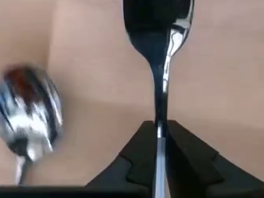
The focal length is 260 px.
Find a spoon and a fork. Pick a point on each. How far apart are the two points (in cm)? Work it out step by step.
Spoon: pixel (27, 113), depth ≈ 11.4 cm
Fork: pixel (157, 18), depth ≈ 9.4 cm
Gap in the image plane ≈ 6.7 cm
Depth gap = 11.4 − 9.4 = 2.0 cm
Total distance = √(gap in the image plane² + depth gap²) = √(6.7² + 2.0²) = 7.0 cm
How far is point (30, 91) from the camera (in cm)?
11.3
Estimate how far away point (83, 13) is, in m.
0.13
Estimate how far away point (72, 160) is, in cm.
13.8
